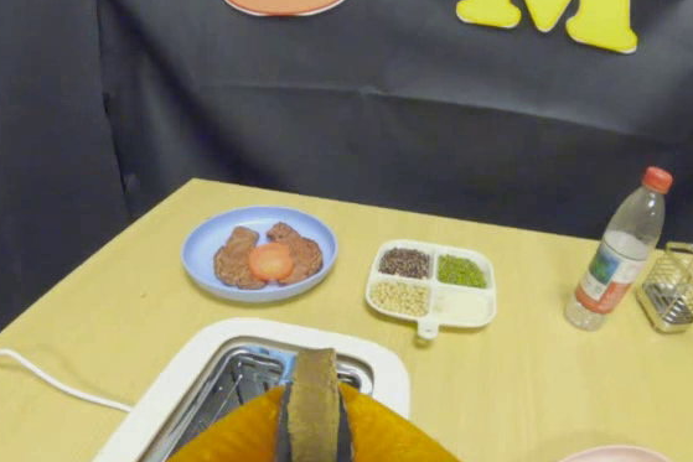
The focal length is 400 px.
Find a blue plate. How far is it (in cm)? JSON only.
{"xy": [254, 218], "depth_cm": 59.8}
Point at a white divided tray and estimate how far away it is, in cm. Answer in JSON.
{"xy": [459, 305], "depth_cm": 44.3}
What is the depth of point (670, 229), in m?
0.67
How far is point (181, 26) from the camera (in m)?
0.67
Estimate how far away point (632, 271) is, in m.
0.35
